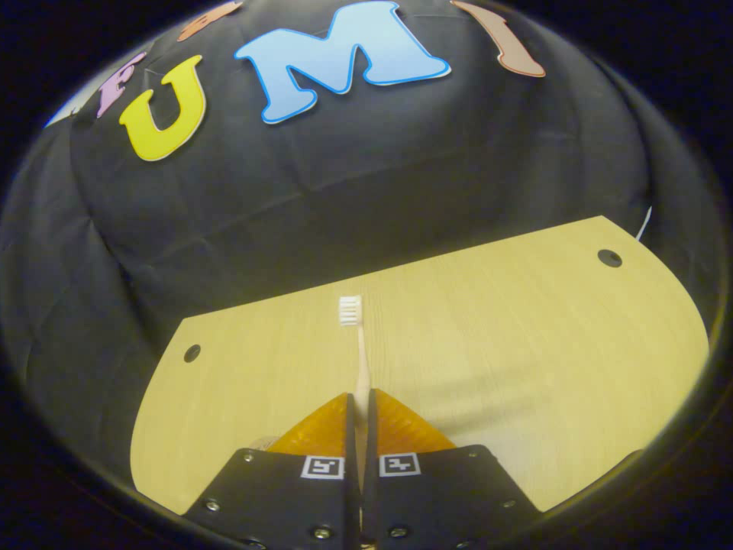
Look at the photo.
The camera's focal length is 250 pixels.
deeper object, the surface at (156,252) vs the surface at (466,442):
the surface at (156,252)
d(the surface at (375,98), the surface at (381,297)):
404 mm
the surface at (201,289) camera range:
588 mm
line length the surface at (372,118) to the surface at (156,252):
683 mm
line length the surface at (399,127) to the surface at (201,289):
674 mm
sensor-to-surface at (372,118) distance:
347 mm
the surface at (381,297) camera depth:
406 mm
